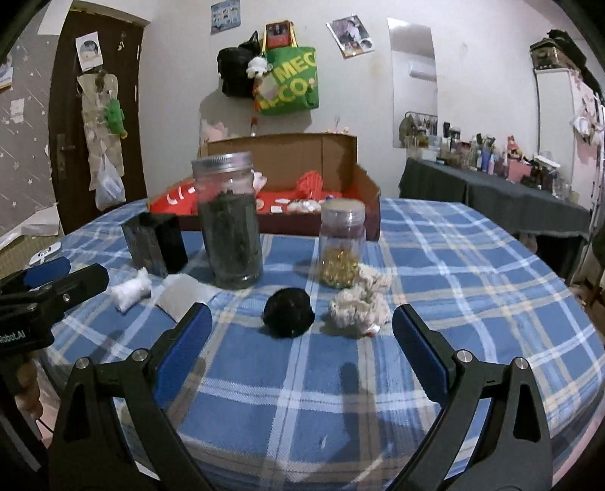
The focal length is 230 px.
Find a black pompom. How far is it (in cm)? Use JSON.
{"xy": [288, 316], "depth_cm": 15.7}
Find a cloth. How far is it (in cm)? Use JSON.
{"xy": [320, 409], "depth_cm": 10.9}
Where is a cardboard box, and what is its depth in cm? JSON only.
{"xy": [282, 157], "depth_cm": 51.8}
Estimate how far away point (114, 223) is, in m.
0.423
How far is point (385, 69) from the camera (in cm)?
102.1
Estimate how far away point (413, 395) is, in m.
0.110
